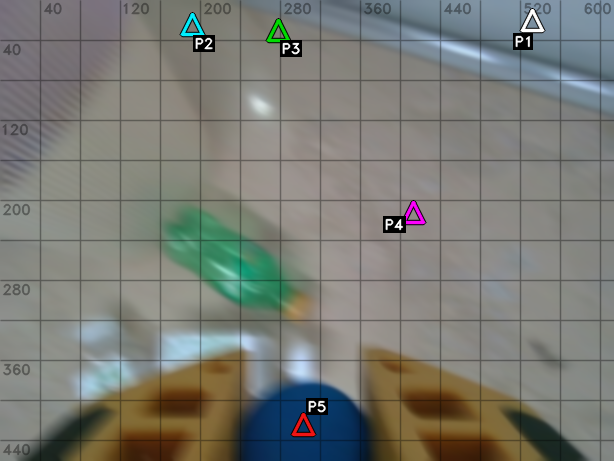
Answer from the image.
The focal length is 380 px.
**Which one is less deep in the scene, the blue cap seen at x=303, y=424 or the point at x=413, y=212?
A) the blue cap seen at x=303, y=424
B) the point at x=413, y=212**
A

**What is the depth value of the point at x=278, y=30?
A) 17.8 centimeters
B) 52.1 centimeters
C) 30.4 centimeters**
B

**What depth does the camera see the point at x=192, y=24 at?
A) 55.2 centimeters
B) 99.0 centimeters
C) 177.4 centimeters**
A

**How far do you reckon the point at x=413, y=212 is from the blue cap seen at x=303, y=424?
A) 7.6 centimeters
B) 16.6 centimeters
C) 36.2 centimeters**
C

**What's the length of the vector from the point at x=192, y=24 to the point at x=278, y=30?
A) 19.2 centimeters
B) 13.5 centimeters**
B

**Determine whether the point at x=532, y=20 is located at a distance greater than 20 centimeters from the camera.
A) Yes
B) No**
A

